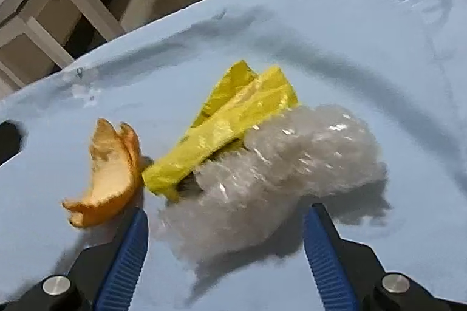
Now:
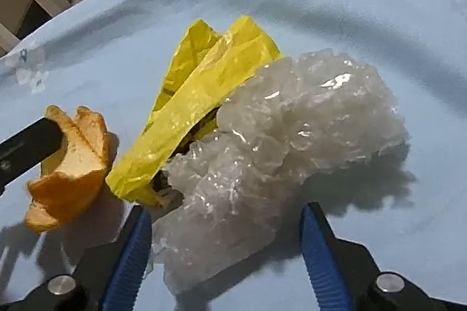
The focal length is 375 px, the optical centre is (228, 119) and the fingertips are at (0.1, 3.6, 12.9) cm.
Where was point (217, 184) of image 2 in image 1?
[235, 183]
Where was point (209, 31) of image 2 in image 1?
[248, 71]
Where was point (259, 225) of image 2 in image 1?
[258, 224]
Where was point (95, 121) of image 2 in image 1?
[131, 136]
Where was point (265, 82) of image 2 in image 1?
[286, 120]
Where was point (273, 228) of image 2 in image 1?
[268, 230]
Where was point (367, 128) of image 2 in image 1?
[352, 165]
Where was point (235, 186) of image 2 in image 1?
[248, 187]
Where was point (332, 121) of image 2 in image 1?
[327, 156]
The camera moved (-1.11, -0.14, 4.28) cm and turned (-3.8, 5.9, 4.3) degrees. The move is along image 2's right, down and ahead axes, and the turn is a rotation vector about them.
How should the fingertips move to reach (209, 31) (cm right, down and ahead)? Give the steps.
In image 1: (248, 71)
Lens distortion: small
With the camera's turn undone = (248, 71) rotated by (3.8, -5.9, -4.3) degrees = (205, 46)
Parallax in y = 46 - 31 = 15 px
Pixels from centre = 46 - 119 = -73 px
Depth = (focal length · move down - pixels from centre · move ahead) / parallax = (375 · (-0.14) - (-73) · 4.28) / 15 = (-52.5 - (-312.44)) / 15 = 259.94 / 15 = 17.3 cm
Right of the camera = (x - centre x) · depth / focal length = (209 - 228) · 17.3 / 375 = -0.9 cm
Down from the camera = (y - centre y) · depth / focal length = (31 - 119) · 17.3 / 375 = -4.1 cm
From the fingertips = (right, down, depth) - fingertips = (-0.9, -4.1, 17.3) - (0.1, 3.6, 12.9) = (-1.0, -7.7, 4.4) cm
Between the fingers? no
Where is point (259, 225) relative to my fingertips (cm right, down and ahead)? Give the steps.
In image 1: (258, 224)
Lens distortion: small
With the camera's turn undone = (258, 224) rotated by (3.8, -5.9, -4.3) degrees = (226, 196)
Parallax in x = 226 - 259 = -33 px
Pixels from centre = 226 - 228 = -2 px
Depth = (focal length · move right - pixels from centre · move ahead) / parallax = (375 · (-1.11) - (-2) · 4.28) / (-33) = (-416.25 - (-8.56)) / (-33) = -407.69 / (-33) = 12.4 cm
Right of the camera = (x - centre x) · depth / focal length = (259 - 228) · 12.4 / 375 = 1.0 cm
Down from the camera = (y - centre y) · depth / focal length = (225 - 119) · 12.4 / 375 = 3.5 cm
From the fingertips = (right, down, depth) - fingertips = (1.0, 3.5, 12.4) - (0.1, 3.6, 12.9) = (0.9, -0.1, -0.5) cm
Between the fingers? yes
